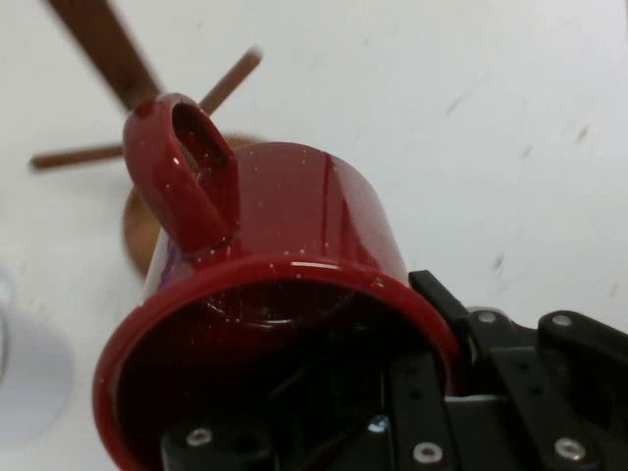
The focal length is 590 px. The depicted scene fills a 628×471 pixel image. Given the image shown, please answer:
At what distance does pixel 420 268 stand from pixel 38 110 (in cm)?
35.9

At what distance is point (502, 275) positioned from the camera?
1.449 ft

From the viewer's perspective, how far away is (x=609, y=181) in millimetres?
462

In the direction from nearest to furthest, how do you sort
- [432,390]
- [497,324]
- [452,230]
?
[432,390] → [497,324] → [452,230]

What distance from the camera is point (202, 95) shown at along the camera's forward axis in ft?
1.711

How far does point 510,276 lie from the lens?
44.1cm

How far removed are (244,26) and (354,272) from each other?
46.8 cm

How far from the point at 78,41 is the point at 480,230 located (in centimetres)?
31.8

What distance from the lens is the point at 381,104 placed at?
504mm

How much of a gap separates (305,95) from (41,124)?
0.232 meters

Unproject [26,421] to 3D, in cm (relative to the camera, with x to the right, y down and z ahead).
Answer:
(-19.3, 12.5, 40.0)

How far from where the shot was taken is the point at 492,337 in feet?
0.450

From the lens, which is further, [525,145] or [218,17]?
[218,17]

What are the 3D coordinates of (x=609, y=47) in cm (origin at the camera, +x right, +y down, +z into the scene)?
(25.1, -15.9, 50.9)

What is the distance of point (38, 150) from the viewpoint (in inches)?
20.20

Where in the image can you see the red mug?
[286, 285]

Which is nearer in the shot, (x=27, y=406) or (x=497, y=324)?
(x=497, y=324)

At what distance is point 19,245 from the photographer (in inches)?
18.97
